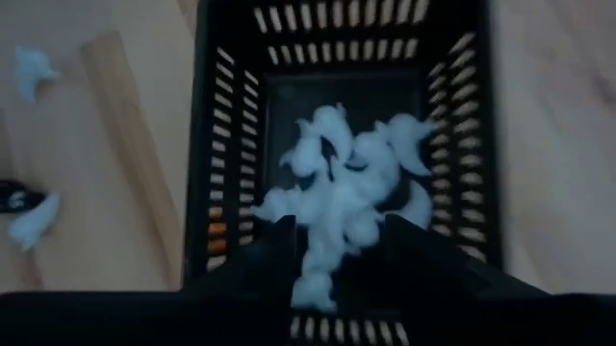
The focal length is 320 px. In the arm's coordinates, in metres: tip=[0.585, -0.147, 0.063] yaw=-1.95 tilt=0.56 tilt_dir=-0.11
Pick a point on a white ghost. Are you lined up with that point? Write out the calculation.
White ghost: pixel (29, 226)
Going straight down, the gripper lands at: (345, 228)
Gap right in the picture ≈ -0.179 m
Gap up in the picture ≈ -0.001 m
Picture right, in the arm's axes = (cos(yaw), sin(yaw)) = (cos(-1.95), sin(-1.95)) = (-0.370, -0.929)
Picture up, in the arm's axes = (-sin(yaw), cos(yaw)) = (0.929, -0.370)
Move = gap right · picture right + gap up · picture up = -0.179 · (-0.370, -0.929) + (-0.001) · (0.929, -0.370) = (0.065, 0.167) m
Goal = tip + move = (0.585, -0.147) + (0.065, 0.167) = (0.650, 0.020) m
Length of the move = √(0.065² + 0.167²) = 0.179 m
Lined up (within 0.02 m)? 0.179 ≥ 0.02, so no
